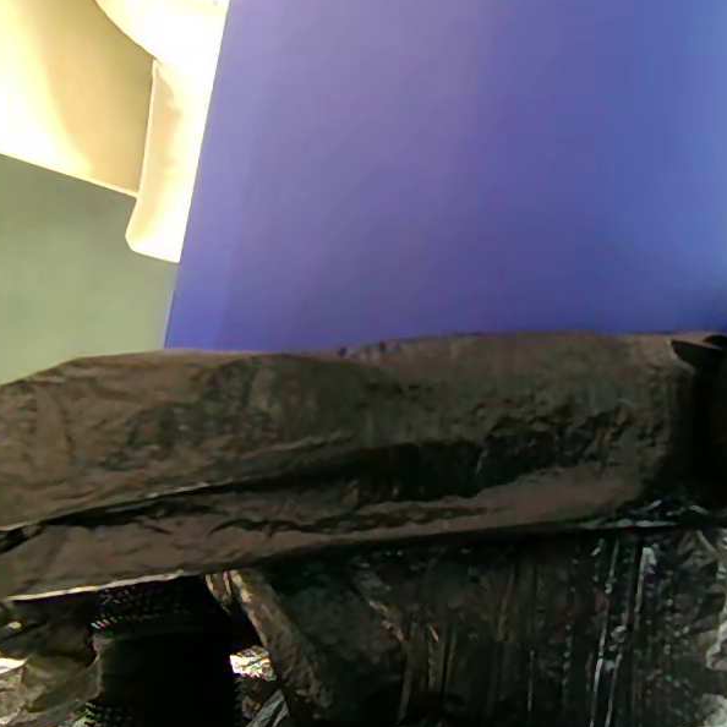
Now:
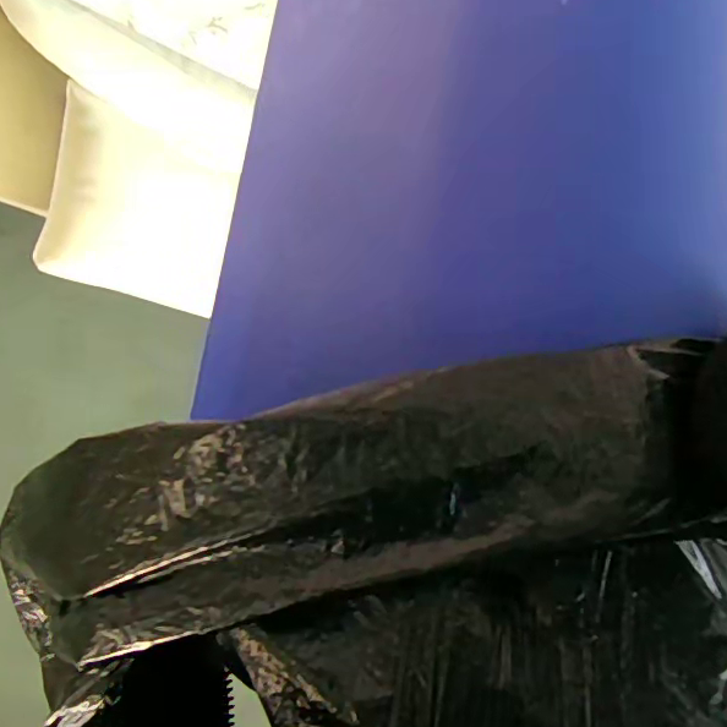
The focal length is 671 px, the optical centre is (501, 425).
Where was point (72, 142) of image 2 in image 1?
[159, 123]
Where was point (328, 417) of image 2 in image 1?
moved
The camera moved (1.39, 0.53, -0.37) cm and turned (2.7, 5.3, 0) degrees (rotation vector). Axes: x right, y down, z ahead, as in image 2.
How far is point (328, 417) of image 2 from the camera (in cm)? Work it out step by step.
In image 1: it moved, so can't triangulate
Estimated depth: about 8.5 cm
